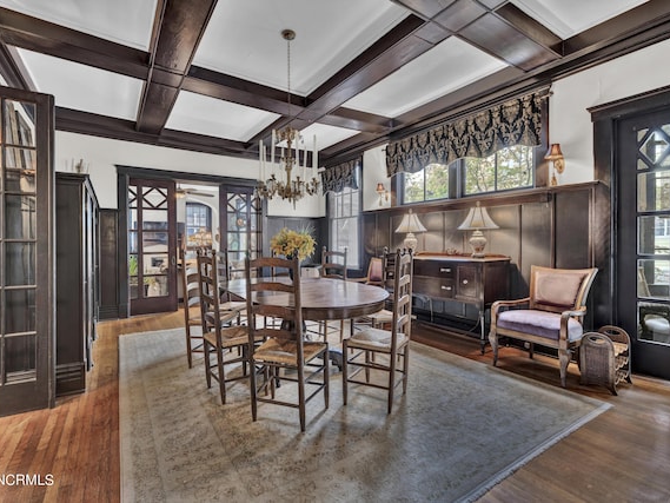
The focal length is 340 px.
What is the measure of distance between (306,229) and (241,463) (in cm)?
558

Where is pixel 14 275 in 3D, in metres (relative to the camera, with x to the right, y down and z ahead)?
(-2.19, 0.16, 2.27)

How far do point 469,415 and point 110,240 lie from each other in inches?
211

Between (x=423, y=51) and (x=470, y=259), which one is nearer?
(x=423, y=51)

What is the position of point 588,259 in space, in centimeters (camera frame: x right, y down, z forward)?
(236, 8, 326)

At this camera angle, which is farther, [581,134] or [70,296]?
[581,134]

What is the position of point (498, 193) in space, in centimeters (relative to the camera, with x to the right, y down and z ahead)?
(190, -67, 404)

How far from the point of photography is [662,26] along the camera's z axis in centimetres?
270

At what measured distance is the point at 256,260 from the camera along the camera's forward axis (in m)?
2.15

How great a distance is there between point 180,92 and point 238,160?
2252 millimetres

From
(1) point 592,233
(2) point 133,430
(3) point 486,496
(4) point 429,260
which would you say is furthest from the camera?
(4) point 429,260

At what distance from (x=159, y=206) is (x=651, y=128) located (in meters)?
6.19

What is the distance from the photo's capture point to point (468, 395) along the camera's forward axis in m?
2.61

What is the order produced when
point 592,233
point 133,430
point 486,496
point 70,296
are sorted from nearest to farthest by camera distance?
point 486,496 → point 133,430 → point 70,296 → point 592,233

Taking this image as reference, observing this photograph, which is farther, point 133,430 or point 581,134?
point 581,134

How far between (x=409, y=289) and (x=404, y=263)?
261mm

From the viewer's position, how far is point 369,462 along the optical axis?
180 centimetres

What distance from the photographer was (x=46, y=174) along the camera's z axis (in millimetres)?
2283

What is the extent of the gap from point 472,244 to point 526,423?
6.99 ft

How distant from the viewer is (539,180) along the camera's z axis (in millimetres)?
3656

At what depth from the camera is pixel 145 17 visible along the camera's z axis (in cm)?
268

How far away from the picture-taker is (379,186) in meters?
5.59

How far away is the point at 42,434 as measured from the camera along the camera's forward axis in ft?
6.65
